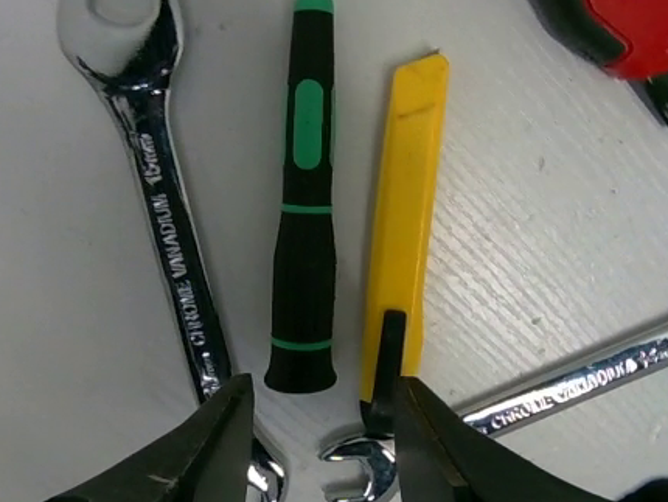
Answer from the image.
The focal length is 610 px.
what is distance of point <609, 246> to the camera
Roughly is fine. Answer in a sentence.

That's 0.17 m.

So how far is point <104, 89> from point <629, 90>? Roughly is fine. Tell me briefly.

0.13 m or so.

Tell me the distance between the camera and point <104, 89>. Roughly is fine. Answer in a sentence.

It's 0.15 m away.

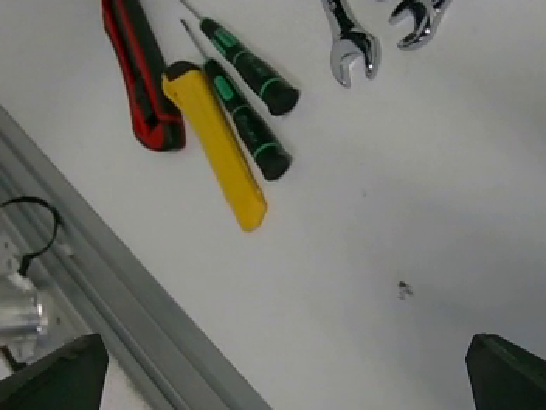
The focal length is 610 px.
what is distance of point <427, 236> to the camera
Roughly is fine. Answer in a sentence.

That's 0.29 m.

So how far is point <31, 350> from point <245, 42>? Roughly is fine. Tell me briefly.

0.35 m or so.

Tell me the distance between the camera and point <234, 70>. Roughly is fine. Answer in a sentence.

It's 0.39 m away.

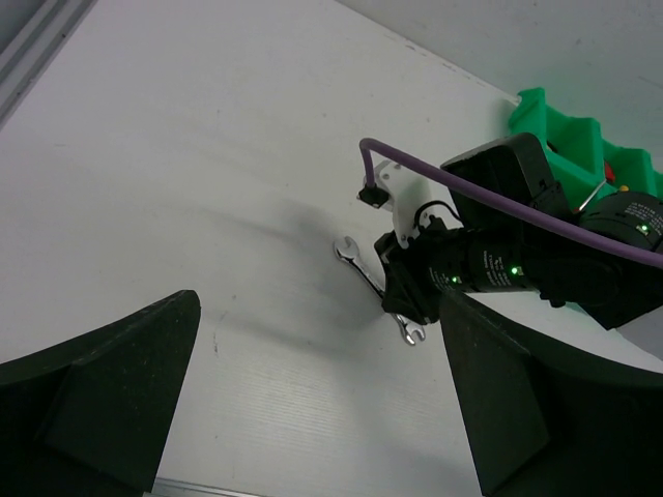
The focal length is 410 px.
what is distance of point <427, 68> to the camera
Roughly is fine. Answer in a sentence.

That's 0.67 m.

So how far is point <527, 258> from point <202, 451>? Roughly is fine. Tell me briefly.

0.31 m or so.

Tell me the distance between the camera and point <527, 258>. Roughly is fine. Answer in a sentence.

It's 0.28 m away.

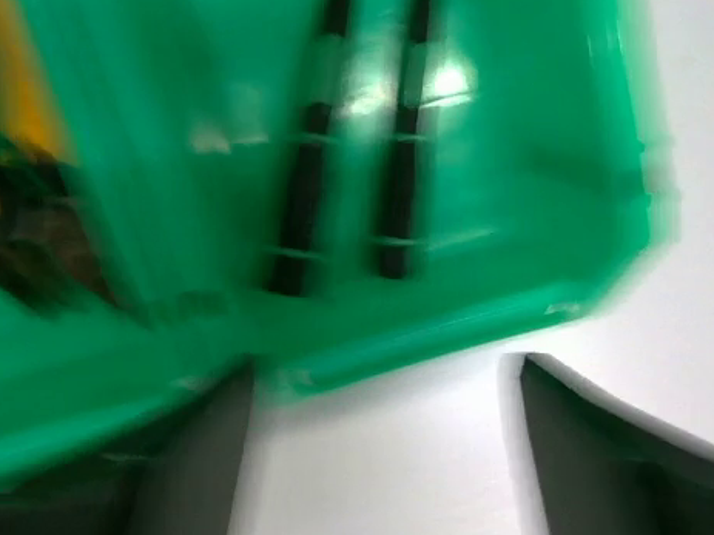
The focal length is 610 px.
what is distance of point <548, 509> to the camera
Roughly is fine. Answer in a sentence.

That's 0.12 m.

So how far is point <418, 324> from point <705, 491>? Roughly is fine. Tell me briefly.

0.13 m or so.

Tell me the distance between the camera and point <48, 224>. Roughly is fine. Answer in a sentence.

It's 0.17 m away.

